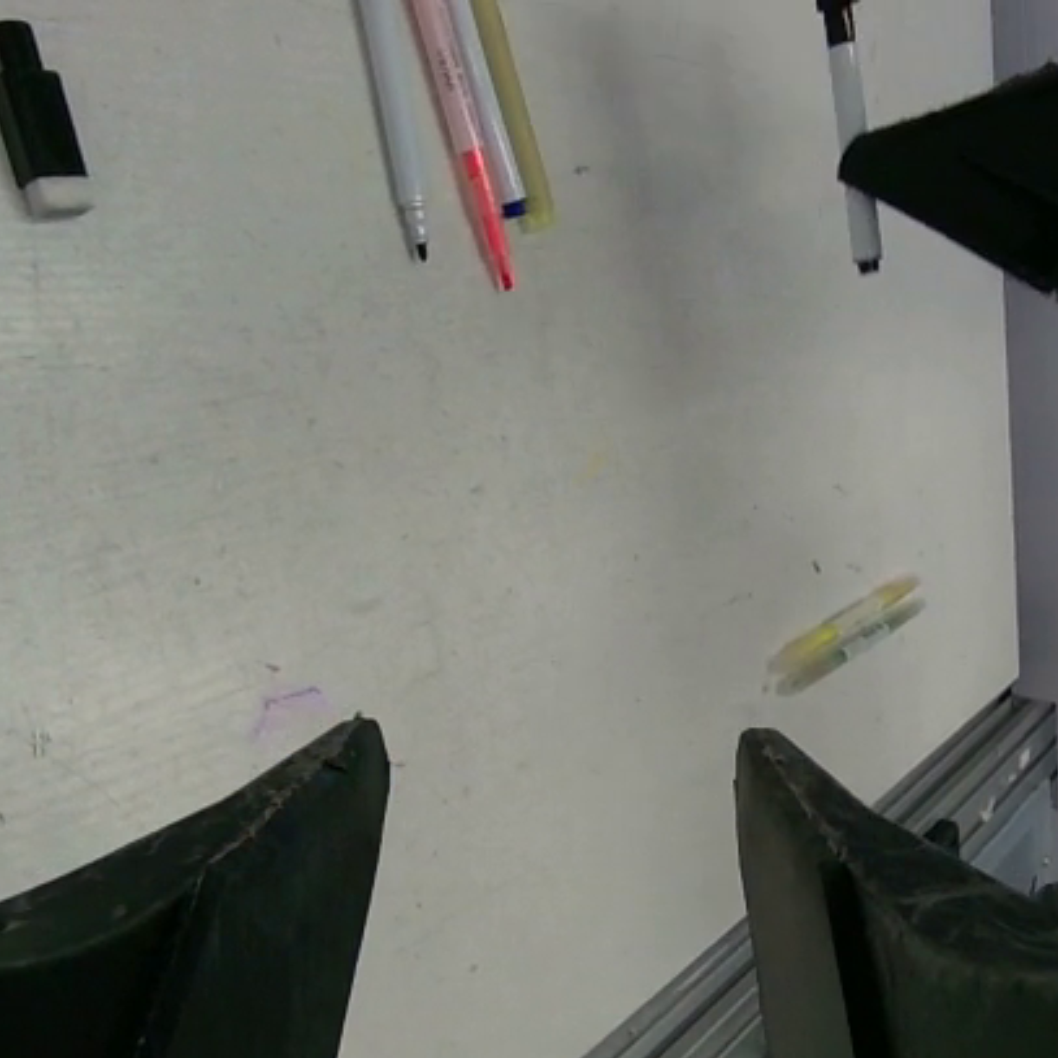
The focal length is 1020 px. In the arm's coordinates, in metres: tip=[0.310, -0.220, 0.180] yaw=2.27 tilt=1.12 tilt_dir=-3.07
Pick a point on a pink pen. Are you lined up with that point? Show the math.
Pink pen: at (477, 157)
Going straight down, the gripper lands at: (75, 672)
Error right in the picture ≈ 0.125 m
Error up in the picture ≈ 0.159 m
Picture right, in the arm's axes = (cos(yaw), sin(yaw)) = (cos(2.27), sin(2.27)) = (-0.644, 0.765)
Picture up, in the arm's axes = (-sin(yaw), cos(yaw)) = (-0.765, -0.644)
Move = error right × picture right + error up × picture up = 0.125 × (-0.644, 0.765) + 0.159 × (-0.765, -0.644) = (-0.202, -0.007) m
Goal = tip + move = (0.310, -0.220) + (-0.202, -0.007) = (0.108, -0.227) m
Distance to move = √((-0.202)² + (-0.007)²) = 0.202 m
Lined up (within 0.02 m)? 0.202 ≥ 0.02, so no
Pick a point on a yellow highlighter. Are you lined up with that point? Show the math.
Yellow highlighter: at (495, 50)
Going straight down, the gripper lands at: (75, 672)
Error right in the picture ≈ 0.133 m
Error up in the picture ≈ 0.197 m
Picture right, in the arm's axes = (cos(yaw), sin(yaw)) = (cos(2.27), sin(2.27)) = (-0.644, 0.765)
Picture up, in the arm's axes = (-sin(yaw), cos(yaw)) = (-0.765, -0.644)
Move = error right × picture right + error up × picture up = 0.133 × (-0.644, 0.765) + 0.197 × (-0.765, -0.644) = (-0.236, -0.025) m
Goal = tip + move = (0.310, -0.220) + (-0.236, -0.025) = (0.074, -0.245) m
Distance to move = √((-0.236)² + (-0.025)²) = 0.237 m
Lined up (within 0.02 m)? 0.237 ≥ 0.02, so no
